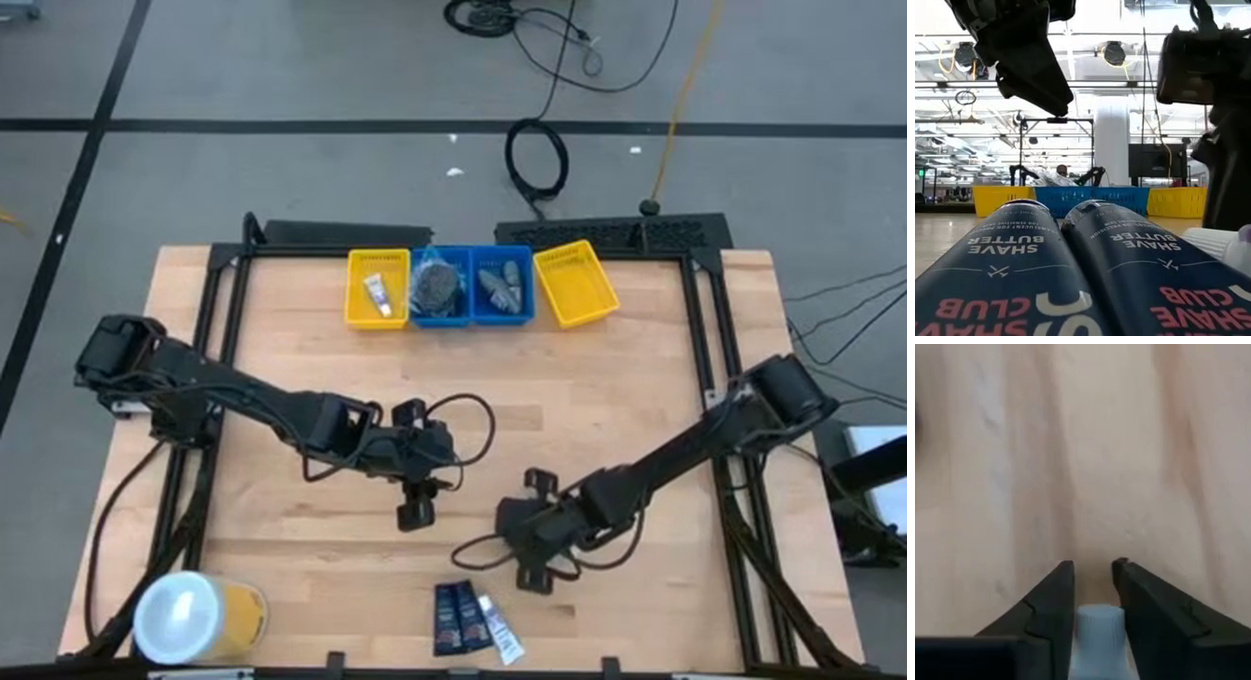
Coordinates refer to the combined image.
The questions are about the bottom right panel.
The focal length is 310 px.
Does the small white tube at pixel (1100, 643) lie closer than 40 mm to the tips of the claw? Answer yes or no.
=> yes
